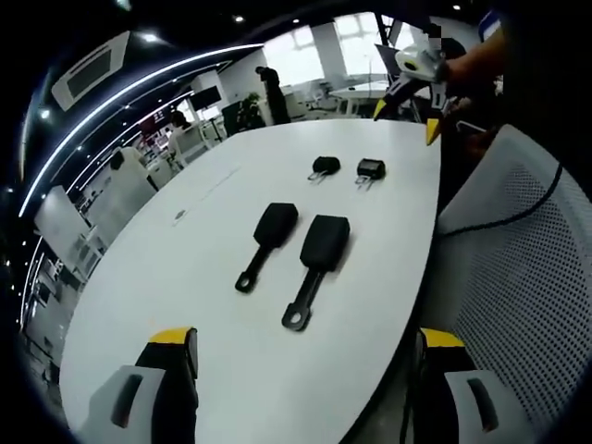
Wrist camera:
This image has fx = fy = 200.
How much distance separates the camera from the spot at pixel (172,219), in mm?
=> That's 471 millimeters.
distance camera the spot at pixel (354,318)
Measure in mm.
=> 195 millimeters from the camera.
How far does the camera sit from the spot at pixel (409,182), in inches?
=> Depth: 12.6 inches.
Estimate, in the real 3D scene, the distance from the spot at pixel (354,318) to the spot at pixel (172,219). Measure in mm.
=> Just about 529 millimeters.
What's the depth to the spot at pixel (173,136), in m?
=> It's roughly 2.133 meters from the lens.
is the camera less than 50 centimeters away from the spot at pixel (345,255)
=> Yes
